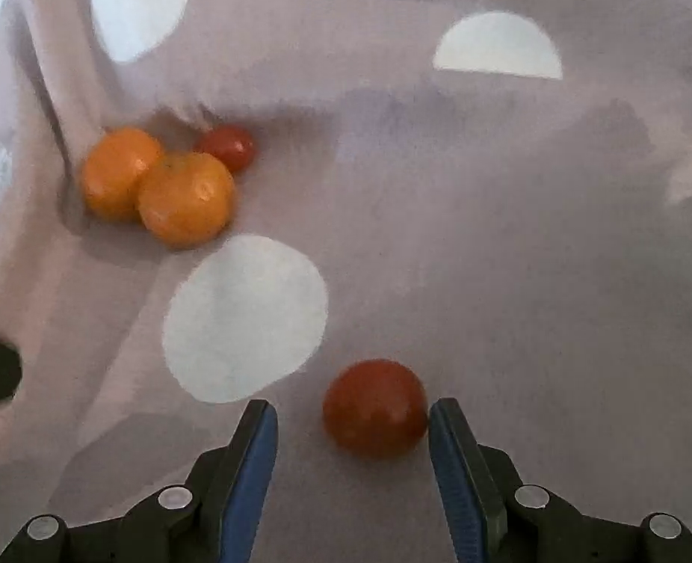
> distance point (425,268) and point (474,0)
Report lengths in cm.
15.0 cm
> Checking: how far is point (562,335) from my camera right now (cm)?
13.1 cm
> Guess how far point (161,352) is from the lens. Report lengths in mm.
164 mm
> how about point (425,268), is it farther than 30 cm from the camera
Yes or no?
no
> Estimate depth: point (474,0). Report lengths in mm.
199 mm
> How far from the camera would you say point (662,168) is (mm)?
135 mm
